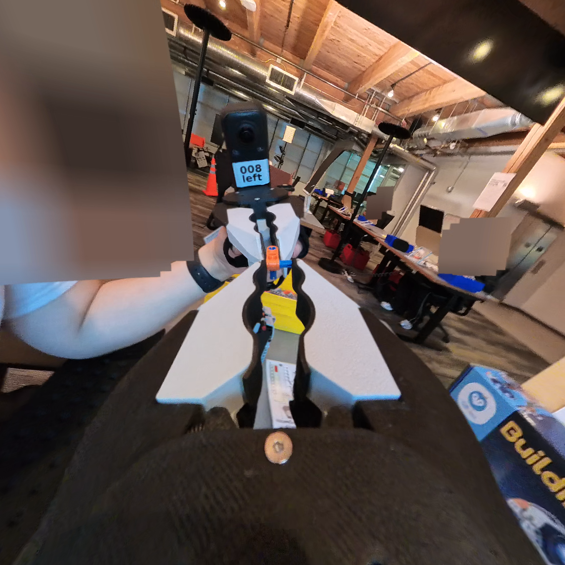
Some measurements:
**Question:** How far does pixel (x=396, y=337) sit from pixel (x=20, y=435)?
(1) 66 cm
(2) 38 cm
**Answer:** (2) 38 cm

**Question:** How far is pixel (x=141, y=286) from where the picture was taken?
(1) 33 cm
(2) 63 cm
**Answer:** (1) 33 cm

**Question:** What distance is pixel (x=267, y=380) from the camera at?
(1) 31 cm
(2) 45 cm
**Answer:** (2) 45 cm

